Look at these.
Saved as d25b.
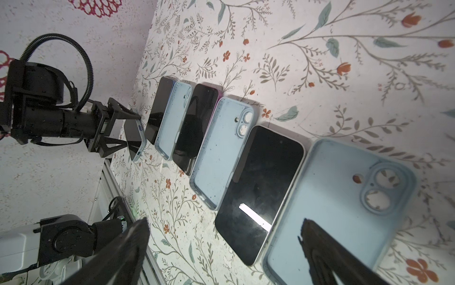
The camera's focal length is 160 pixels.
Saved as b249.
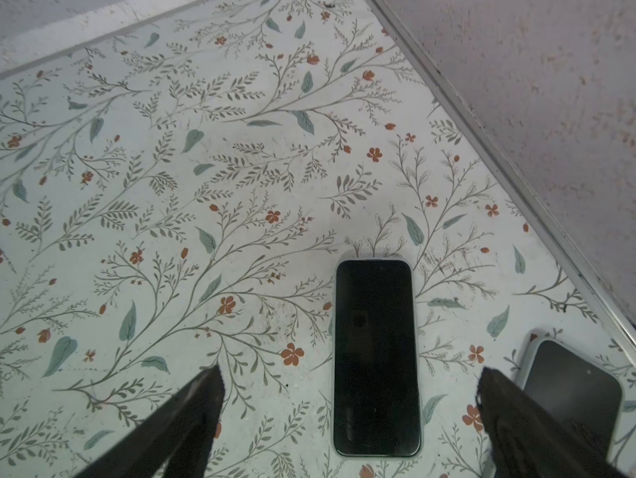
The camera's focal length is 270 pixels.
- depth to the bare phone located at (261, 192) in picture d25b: 0.185 m
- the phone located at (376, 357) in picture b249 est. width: 0.071 m
